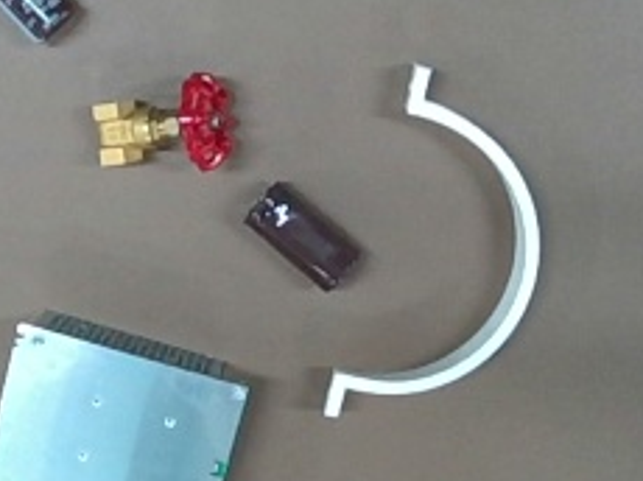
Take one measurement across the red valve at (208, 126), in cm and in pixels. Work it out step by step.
Physical span ≈ 4.9 cm
Opposite edges: (208, 74), (208, 169)
Span in pixels = 169 - 74 = 95 px
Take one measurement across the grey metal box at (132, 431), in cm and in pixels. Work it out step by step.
Physical span ≈ 12.9 cm
Opposite edges: (4, 394), (229, 459)
Span in pixels = √((229 - 4)² + (459 - 394)²) = 234 px
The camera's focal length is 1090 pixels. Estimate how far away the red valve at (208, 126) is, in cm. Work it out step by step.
Depth = focal length × physical span / span in pixels = 1090 × 4.9 / 95 = 56.2 cm
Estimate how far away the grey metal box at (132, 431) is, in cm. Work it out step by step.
Depth = focal length × physical span / span in pixels = 1090 × 12.9 / 234 = 60.1 cm
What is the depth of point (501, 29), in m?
0.58
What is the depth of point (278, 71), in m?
0.59
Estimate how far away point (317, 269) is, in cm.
58.8
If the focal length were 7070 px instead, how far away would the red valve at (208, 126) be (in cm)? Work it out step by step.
Depth = focal length × physical span / span in pixels = 7070 × 4.9 / 95 = 364.7 cm
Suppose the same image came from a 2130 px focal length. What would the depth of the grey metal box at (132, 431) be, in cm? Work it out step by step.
Depth = focal length × physical span / span in pixels = 2130 × 12.9 / 234 = 117.4 cm
